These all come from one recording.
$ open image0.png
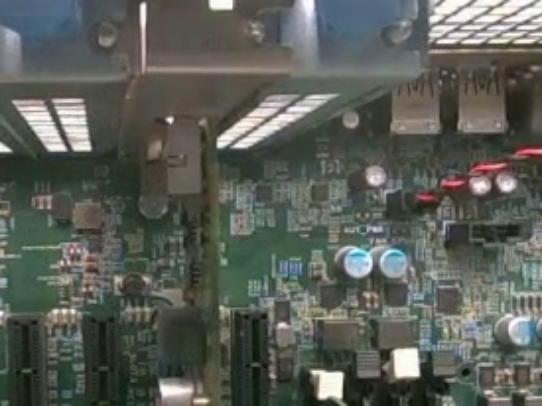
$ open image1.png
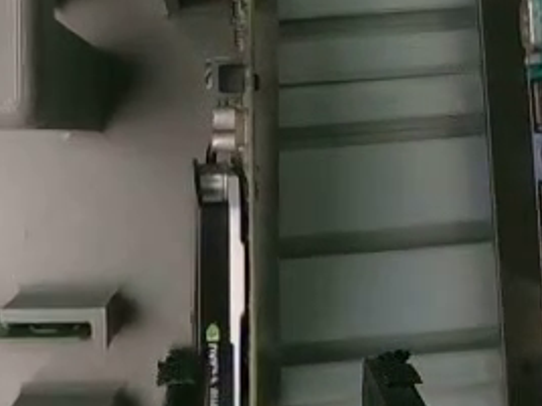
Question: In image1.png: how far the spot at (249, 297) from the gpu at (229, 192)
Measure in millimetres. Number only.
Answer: 29

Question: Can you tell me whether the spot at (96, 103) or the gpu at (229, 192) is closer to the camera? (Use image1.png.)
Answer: gpu at (229, 192)

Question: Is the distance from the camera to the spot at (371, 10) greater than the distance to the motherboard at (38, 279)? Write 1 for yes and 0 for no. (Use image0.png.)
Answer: 0

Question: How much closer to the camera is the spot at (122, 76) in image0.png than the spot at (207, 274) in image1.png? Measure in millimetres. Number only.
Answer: 105

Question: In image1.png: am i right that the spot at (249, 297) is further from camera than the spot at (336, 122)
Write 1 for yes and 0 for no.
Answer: 0

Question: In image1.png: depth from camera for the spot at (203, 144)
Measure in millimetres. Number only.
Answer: 285

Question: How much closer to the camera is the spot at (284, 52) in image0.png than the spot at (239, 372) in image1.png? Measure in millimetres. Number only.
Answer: 104

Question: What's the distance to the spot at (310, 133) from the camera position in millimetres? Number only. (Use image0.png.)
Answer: 223

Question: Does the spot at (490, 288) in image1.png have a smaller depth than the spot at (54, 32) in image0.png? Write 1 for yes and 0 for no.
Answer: 0

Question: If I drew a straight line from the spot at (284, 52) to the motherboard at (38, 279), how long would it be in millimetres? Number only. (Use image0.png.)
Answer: 123

